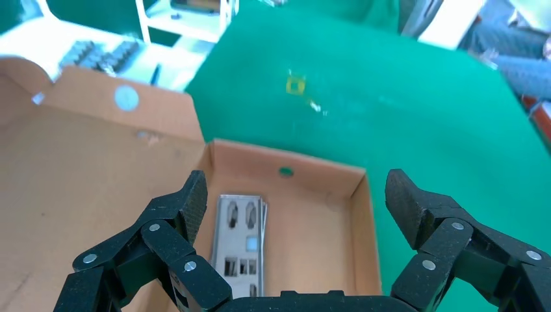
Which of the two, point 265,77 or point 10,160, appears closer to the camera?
point 10,160

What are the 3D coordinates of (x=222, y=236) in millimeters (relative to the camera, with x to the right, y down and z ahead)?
(-54, 78, 284)

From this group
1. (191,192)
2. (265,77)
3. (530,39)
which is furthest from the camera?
(530,39)

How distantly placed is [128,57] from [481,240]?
2.291ft

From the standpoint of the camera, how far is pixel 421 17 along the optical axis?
61.51 inches

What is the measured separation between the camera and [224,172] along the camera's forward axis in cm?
33.8

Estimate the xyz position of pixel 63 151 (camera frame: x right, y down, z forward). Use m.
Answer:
(-0.202, -0.007, 0.266)

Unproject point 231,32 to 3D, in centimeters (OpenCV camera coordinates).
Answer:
(-8.5, -24.2, 53.6)

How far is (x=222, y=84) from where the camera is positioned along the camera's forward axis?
43.9 centimetres

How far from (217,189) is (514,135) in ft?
1.67

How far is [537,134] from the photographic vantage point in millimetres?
499

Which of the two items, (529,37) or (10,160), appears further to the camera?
(529,37)

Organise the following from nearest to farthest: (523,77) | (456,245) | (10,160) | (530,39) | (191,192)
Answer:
(456,245)
(191,192)
(10,160)
(523,77)
(530,39)

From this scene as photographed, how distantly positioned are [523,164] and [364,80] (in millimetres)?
283

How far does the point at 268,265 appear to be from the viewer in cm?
27.9

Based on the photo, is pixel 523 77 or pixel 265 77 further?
pixel 523 77

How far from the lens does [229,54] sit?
19.39 inches

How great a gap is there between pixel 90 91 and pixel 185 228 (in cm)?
24.7

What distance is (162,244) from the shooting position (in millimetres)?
96

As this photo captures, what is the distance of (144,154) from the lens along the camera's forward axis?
0.938 ft

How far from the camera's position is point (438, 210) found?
117mm

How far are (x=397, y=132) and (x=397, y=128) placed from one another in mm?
11

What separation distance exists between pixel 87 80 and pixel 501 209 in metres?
0.52
